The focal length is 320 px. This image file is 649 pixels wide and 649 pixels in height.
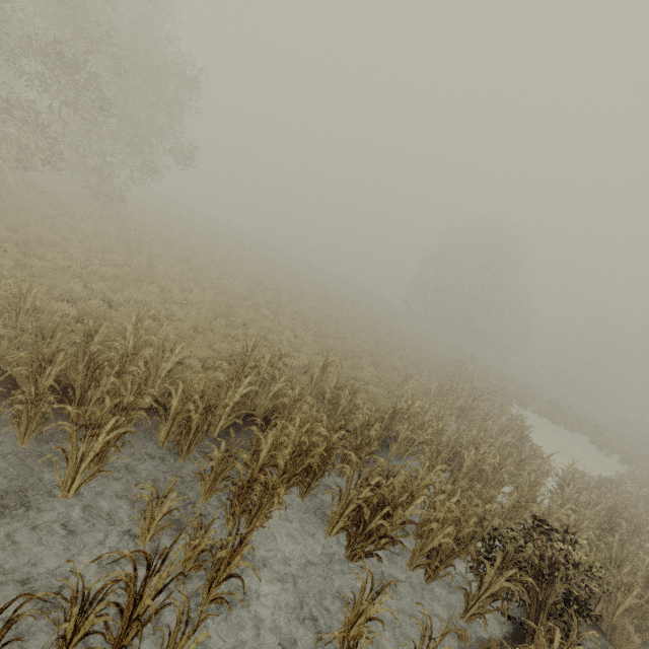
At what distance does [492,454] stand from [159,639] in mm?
10324

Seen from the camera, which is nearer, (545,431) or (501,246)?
(545,431)

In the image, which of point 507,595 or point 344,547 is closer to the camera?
point 344,547

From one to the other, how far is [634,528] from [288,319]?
15.2 meters

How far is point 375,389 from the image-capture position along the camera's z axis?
13.5 metres

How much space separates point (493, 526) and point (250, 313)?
39.7ft

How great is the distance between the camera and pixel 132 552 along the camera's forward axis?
305 cm

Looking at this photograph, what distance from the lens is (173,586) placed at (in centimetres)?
446

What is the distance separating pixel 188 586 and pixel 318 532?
8.57ft

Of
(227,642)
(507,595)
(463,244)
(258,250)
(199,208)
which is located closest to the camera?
(227,642)

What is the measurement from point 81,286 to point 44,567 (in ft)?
28.4

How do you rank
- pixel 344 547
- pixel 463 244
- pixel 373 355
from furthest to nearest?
1. pixel 463 244
2. pixel 373 355
3. pixel 344 547

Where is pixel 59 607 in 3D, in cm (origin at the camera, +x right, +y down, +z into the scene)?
(-307, 328, 376)

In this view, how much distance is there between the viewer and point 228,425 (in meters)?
7.93

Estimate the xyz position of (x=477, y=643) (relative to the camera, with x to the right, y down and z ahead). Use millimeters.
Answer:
(2713, 5670, 5770)

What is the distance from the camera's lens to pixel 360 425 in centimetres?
869

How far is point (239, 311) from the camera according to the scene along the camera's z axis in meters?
14.9

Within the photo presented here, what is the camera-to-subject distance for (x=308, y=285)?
33844 millimetres

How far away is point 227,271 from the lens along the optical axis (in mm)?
22000

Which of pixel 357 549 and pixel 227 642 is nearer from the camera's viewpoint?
pixel 227 642
